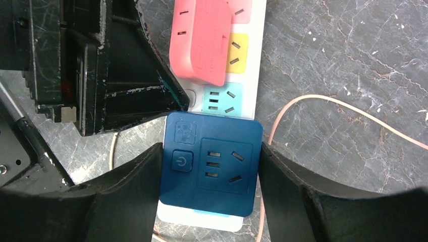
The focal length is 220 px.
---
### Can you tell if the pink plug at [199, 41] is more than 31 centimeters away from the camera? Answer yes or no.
No

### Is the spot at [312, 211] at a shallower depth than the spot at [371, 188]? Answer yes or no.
Yes

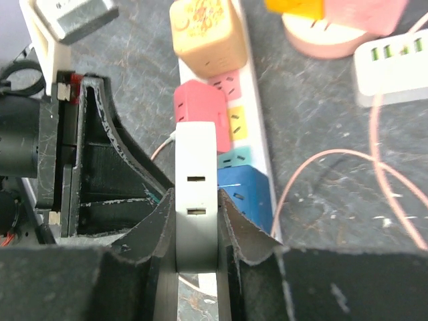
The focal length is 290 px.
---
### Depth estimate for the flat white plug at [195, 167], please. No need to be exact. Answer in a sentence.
The flat white plug at [195, 167] sits 11 centimeters from the camera.

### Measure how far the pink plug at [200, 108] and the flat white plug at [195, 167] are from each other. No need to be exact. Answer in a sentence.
The segment joining the pink plug at [200, 108] and the flat white plug at [195, 167] has a length of 15 centimeters.

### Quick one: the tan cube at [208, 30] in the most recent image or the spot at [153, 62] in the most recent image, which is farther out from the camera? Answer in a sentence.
Of the spot at [153, 62] in the most recent image and the tan cube at [208, 30] in the most recent image, the camera is farther from the spot at [153, 62] in the most recent image.

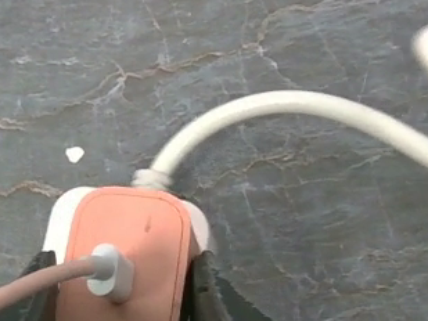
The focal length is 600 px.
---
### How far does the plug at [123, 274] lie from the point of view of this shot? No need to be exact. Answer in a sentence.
The distance from the camera to the plug at [123, 274] is 12 centimeters.

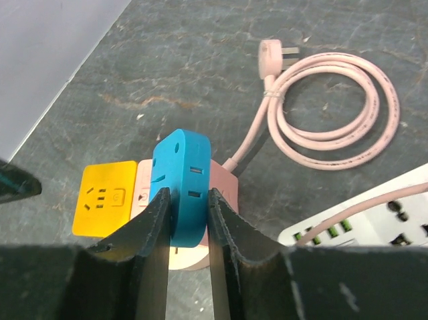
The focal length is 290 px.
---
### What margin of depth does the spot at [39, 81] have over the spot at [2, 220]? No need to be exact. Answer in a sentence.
Compared with the spot at [2, 220], the spot at [39, 81] is farther from the lens by 8 centimeters.

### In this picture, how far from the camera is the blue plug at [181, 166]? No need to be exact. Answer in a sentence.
Looking through the camera, the blue plug at [181, 166] is about 15 centimeters away.

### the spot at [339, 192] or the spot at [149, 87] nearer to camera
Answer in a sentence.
Comparing the spot at [339, 192] with the spot at [149, 87], the nearer to the camera is the spot at [339, 192].

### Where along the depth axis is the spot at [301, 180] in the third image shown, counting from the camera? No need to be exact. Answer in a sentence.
The depth of the spot at [301, 180] in the third image shown is 21 centimeters.

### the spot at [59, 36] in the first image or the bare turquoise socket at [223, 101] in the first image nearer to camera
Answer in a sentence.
Between the spot at [59, 36] in the first image and the bare turquoise socket at [223, 101] in the first image, the lens is nearest to the spot at [59, 36] in the first image.

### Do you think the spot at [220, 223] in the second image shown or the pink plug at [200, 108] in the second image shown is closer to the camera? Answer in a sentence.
Comparing how far the spot at [220, 223] in the second image shown and the pink plug at [200, 108] in the second image shown are from the camera, the nearer is the spot at [220, 223] in the second image shown.

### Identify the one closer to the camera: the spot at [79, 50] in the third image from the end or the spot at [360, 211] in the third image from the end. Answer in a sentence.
Looking at the spot at [79, 50] in the third image from the end and the spot at [360, 211] in the third image from the end, what sits nearer the lens is the spot at [360, 211] in the third image from the end.

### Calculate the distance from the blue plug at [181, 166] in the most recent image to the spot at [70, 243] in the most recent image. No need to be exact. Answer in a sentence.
Between the blue plug at [181, 166] in the most recent image and the spot at [70, 243] in the most recent image, the distance is 27 centimeters.

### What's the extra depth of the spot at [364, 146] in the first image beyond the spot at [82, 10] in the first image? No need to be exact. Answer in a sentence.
Compared with the spot at [82, 10] in the first image, the spot at [364, 146] in the first image is farther from the lens by 10 centimeters.

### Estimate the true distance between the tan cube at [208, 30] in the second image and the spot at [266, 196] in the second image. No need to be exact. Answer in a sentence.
Between the tan cube at [208, 30] in the second image and the spot at [266, 196] in the second image, the distance is 15 centimeters.

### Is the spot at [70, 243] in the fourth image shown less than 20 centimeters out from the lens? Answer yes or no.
No

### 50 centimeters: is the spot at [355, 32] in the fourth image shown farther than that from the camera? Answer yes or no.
No

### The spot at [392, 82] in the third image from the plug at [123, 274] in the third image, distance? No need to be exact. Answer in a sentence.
The plug at [123, 274] in the third image lies at a distance from the spot at [392, 82] in the third image of about 13 centimeters.

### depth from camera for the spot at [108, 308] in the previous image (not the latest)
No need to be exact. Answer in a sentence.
The estimated depth of the spot at [108, 308] in the previous image (not the latest) from the camera is 13 centimeters.

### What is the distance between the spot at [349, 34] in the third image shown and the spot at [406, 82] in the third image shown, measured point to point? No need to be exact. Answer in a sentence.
The direct distance between the spot at [349, 34] in the third image shown and the spot at [406, 82] in the third image shown works out to 3 centimeters.

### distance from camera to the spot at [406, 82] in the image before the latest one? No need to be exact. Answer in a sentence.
The range from the camera to the spot at [406, 82] in the image before the latest one is 21 centimeters.

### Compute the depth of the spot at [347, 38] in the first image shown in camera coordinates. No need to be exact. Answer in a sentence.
From where the picture was taken, the spot at [347, 38] in the first image shown is about 20 centimeters away.

